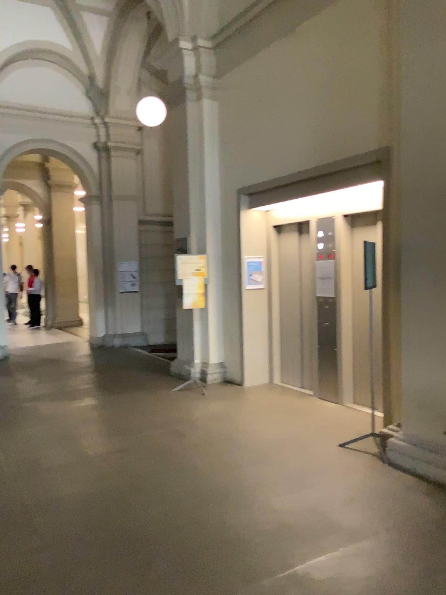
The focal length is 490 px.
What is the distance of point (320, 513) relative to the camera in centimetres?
317

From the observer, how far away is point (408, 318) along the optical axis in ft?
12.7

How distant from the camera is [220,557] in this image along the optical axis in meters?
2.72

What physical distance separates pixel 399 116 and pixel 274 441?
2965 millimetres

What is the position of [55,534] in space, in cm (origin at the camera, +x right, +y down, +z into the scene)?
(-101, 148, 299)

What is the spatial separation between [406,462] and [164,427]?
2272 mm

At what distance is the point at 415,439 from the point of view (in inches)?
149

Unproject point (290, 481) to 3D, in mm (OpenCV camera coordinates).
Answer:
(508, 1412, 3658)

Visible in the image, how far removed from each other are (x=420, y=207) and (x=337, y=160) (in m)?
1.42

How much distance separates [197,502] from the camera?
3365mm

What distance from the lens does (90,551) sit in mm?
2811

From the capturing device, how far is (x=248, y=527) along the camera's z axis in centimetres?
303

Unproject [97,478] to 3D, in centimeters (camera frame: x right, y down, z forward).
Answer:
(-95, 144, 376)

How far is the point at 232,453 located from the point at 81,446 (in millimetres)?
1374

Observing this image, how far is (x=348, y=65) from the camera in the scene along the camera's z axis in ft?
16.0

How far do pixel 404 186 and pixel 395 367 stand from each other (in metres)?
1.48

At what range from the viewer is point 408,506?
3.24 meters
